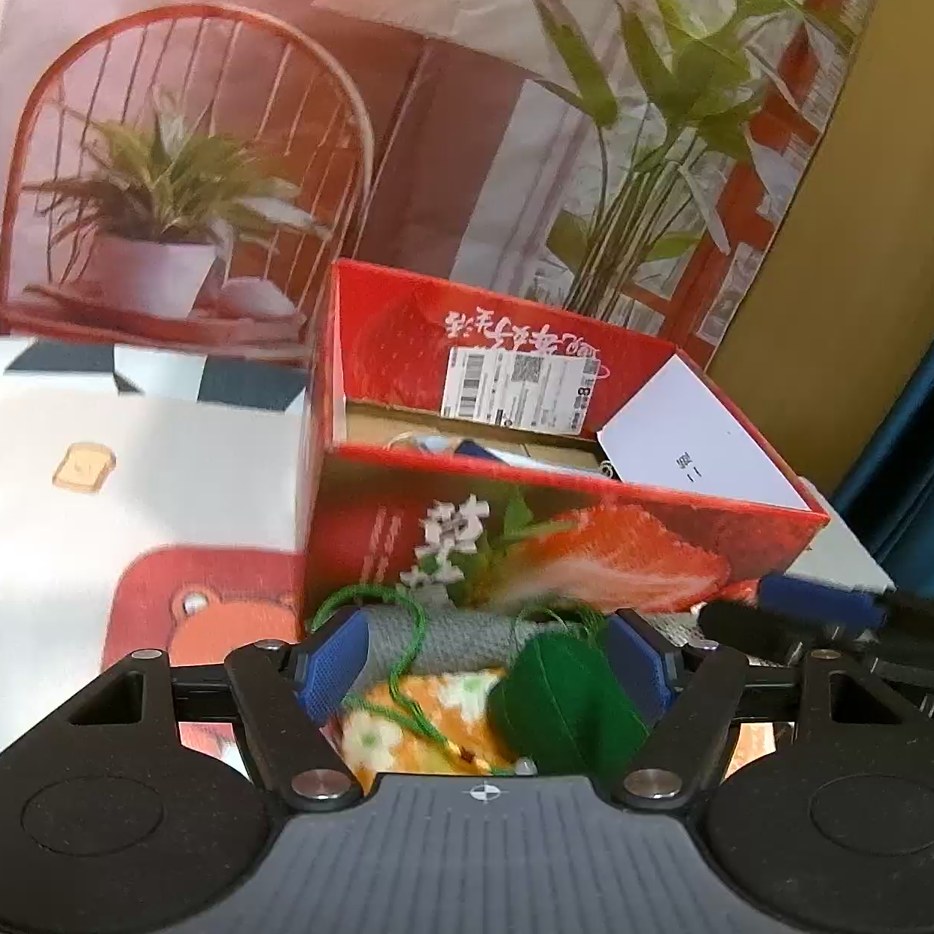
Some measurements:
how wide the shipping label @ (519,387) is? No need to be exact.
0.06 metres

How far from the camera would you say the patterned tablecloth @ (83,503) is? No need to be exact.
0.24 metres

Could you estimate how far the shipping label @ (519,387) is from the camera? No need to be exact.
0.43 metres

